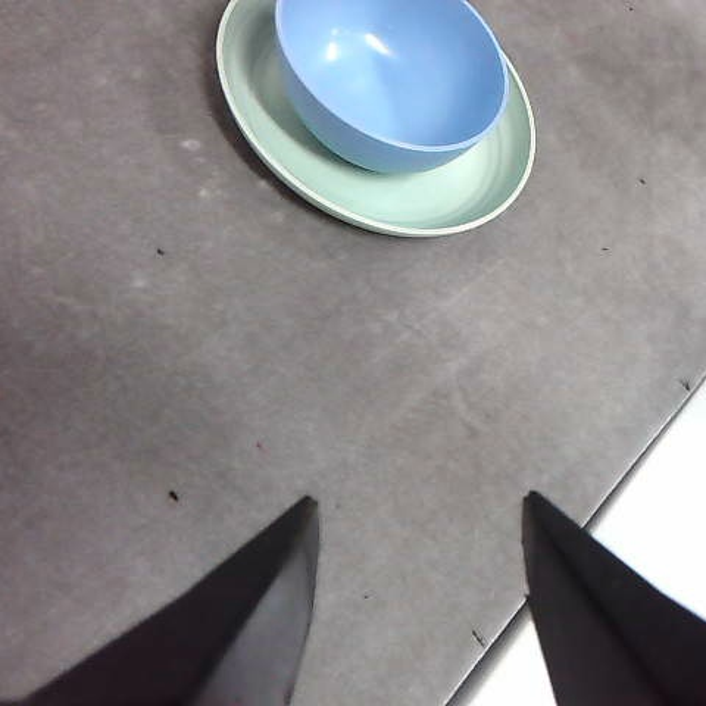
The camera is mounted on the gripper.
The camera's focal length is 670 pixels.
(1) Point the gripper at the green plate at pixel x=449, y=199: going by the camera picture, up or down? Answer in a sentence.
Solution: It's up.
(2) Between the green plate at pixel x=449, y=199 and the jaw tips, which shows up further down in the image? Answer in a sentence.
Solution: The jaw tips are further down in the image.
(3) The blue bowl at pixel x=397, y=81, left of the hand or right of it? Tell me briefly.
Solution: The blue bowl at pixel x=397, y=81? left.
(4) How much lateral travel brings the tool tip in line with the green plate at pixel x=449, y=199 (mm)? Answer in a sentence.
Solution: I'd say 16 millimetres to the right.
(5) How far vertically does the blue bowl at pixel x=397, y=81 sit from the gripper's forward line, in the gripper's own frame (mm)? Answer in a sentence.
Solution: Jog 84 millimetres up.
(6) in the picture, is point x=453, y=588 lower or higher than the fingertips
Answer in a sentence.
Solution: Point x=453, y=588 is lower in the picture.
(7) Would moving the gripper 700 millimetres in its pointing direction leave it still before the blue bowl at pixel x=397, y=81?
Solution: No.
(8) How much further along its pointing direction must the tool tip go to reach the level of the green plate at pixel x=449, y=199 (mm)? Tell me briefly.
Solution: Close to 321 millimetres.
